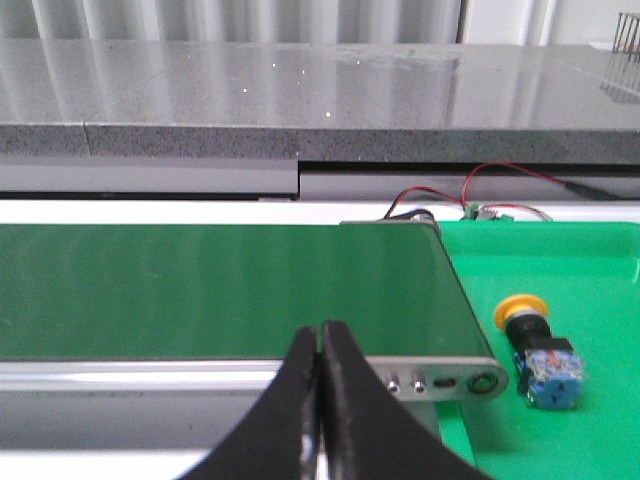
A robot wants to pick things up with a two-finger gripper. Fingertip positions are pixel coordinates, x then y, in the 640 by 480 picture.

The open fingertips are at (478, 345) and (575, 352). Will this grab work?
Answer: Yes

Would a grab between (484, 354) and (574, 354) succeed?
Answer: Yes

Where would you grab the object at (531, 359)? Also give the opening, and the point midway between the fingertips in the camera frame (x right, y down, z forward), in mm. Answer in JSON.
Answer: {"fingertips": [[499, 378], [589, 386]], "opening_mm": 56, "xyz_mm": [149, 101, 326]}

